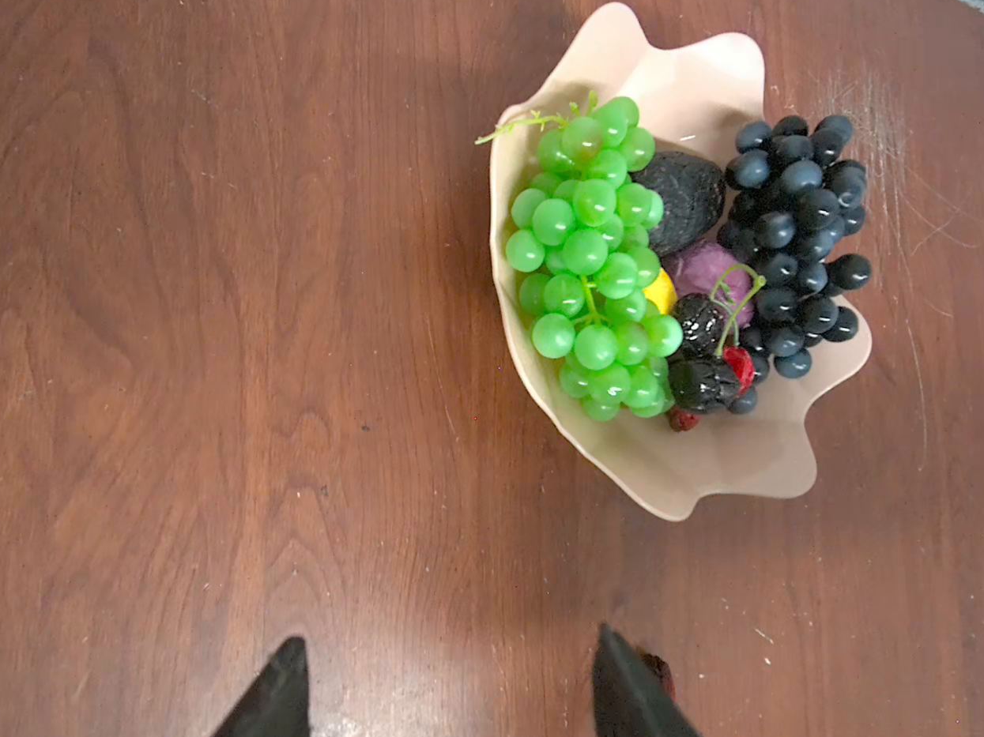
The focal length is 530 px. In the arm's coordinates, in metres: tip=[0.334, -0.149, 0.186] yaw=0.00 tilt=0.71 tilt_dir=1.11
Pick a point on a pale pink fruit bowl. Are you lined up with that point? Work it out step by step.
Pale pink fruit bowl: pixel (697, 85)
Going straight down, the gripper lands at: (321, 525)
Error right in the picture ≈ 0.198 m
Error up in the picture ≈ 0.225 m
Picture right, in the arm's axes = (cos(yaw), sin(yaw)) = (cos(0.00), sin(0.00)) = (1.000, 0.000)
Picture up, in the arm's axes = (-sin(yaw), cos(yaw)) = (0.000, 1.000)
Move = error right × picture right + error up × picture up = 0.198 × (1.000, 0.000) + 0.225 × (0.000, 1.000) = (0.198, 0.225) m
Goal = tip + move = (0.334, -0.149) + (0.198, 0.225) = (0.532, 0.076) m
Length of the move = √(0.198² + 0.225²) = 0.300 m
Lined up (within 0.02 m)? 0.300 ≥ 0.02, so no
